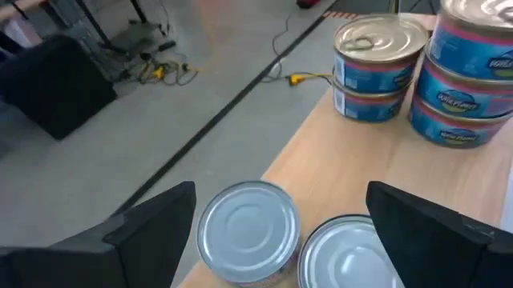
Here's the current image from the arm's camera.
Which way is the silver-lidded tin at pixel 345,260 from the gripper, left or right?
Right
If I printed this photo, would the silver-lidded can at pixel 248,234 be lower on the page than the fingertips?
Yes
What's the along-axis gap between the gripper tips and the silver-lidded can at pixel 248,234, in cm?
Roughly 6.3 centimetres
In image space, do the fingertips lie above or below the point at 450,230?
Above
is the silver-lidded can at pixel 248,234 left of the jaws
Yes
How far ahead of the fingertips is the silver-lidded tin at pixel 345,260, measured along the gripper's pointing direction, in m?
Roughly 0.038 metres
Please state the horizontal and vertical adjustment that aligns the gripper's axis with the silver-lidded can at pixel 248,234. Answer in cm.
Left by 1.8 centimetres; down by 7.3 centimetres
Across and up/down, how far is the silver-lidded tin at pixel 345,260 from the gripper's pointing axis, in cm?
Right by 4.7 centimetres; down by 7.3 centimetres
